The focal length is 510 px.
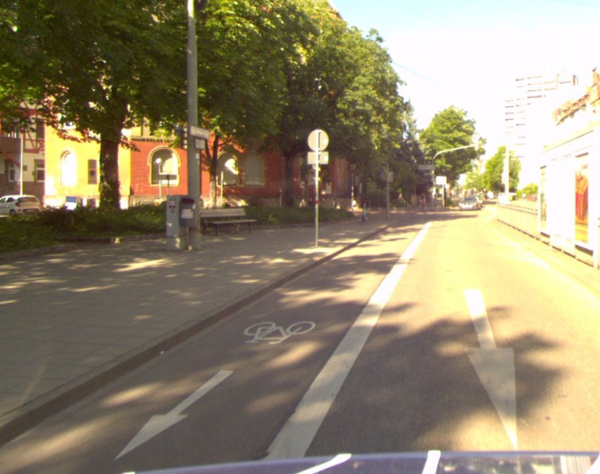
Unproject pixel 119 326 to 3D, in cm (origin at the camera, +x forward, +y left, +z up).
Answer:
(707, 201, -104)

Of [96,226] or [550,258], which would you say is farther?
[96,226]

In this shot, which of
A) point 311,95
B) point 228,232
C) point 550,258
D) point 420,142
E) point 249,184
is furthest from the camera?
point 420,142

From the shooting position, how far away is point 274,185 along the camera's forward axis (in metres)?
42.5

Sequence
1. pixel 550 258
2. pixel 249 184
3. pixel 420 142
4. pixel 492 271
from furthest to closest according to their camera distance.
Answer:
pixel 420 142, pixel 249 184, pixel 550 258, pixel 492 271

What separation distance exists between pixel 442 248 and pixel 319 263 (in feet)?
14.5

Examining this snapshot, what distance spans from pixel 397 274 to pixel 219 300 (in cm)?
373

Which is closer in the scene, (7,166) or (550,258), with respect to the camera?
(550,258)

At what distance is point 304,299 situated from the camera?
8546 mm

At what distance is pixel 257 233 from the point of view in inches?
766

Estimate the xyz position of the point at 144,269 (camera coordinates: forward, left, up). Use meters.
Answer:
(11.32, 2.82, -0.59)

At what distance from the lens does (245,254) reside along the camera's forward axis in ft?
44.5

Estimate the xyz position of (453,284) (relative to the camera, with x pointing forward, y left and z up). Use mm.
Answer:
(8949, -2824, -873)

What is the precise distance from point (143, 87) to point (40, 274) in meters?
7.18

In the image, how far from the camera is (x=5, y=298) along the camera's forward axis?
339 inches

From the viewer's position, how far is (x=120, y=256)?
526 inches

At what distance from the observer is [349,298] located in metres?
8.26

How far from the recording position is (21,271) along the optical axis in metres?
10.9

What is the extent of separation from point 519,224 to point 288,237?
27.1 ft

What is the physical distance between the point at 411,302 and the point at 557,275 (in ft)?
11.2

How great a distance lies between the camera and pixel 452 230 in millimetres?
21533

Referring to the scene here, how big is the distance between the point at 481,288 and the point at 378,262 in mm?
4110

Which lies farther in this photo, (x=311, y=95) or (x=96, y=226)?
(x=311, y=95)
